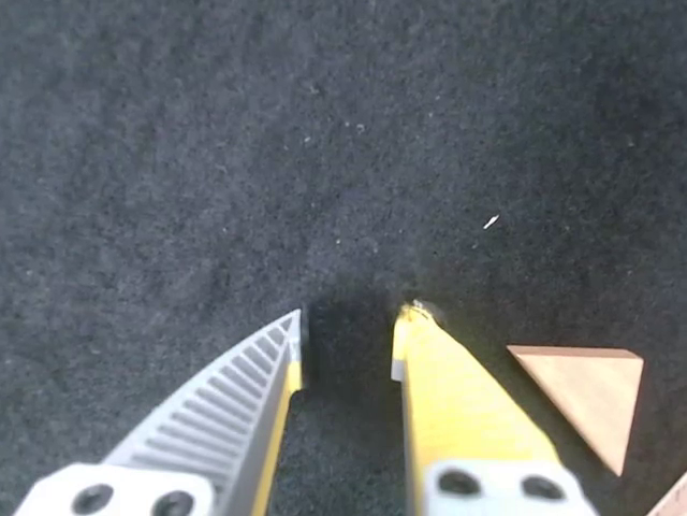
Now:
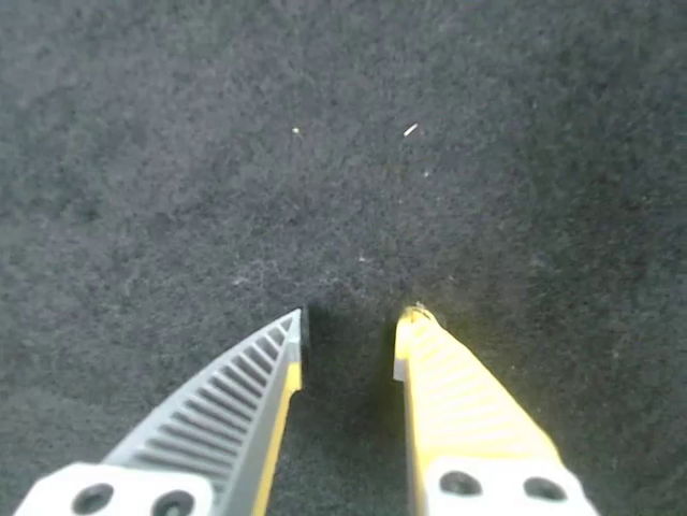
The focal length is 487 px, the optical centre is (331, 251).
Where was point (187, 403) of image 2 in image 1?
on the gripper
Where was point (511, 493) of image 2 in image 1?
on the gripper
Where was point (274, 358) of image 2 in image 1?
moved
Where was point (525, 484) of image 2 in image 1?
on the gripper
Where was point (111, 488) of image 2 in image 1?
on the gripper
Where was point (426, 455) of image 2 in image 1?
on the gripper
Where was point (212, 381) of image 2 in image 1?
on the gripper
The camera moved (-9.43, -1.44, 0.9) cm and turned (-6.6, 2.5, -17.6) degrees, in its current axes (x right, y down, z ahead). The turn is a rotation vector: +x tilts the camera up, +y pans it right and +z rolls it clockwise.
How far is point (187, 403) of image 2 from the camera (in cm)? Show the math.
Same point in image 1: it moves with the camera, so can't triangulate
Depth ~ 8.6 cm
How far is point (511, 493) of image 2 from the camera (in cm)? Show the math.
Same point in image 1: it moves with the camera, so can't triangulate
Depth ~ 6.9 cm
